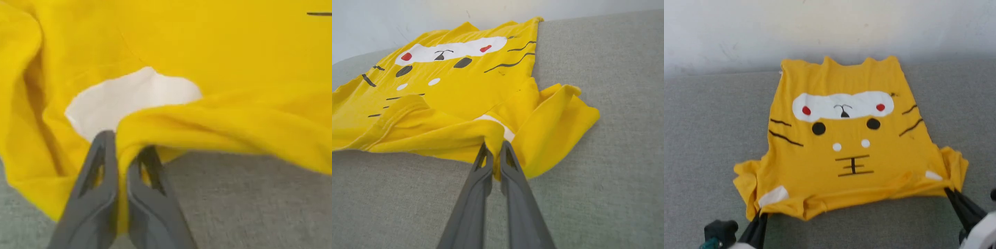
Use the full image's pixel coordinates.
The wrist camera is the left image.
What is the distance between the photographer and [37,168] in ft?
0.383

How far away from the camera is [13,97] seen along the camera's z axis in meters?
0.121

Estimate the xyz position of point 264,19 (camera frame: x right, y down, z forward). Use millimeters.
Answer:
(56, -60, 206)

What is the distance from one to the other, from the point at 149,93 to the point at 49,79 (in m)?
0.038

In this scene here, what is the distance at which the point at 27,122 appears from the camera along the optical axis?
120 mm

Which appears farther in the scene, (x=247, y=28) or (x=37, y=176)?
(x=247, y=28)

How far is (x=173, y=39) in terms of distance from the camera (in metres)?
0.171

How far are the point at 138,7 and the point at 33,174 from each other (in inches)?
4.09

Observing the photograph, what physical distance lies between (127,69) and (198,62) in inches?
1.41

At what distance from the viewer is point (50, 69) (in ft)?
0.433

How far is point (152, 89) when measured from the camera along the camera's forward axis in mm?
143

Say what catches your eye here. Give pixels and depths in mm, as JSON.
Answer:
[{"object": "garment", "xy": [240, 39], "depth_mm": 187}]

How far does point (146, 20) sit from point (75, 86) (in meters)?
0.063

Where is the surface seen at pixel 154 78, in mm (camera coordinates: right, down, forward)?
(-5, -19, 147)

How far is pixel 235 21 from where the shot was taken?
196 millimetres

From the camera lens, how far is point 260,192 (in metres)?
0.152

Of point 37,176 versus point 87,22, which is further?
point 87,22

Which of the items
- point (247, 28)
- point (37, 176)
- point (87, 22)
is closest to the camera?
point (37, 176)
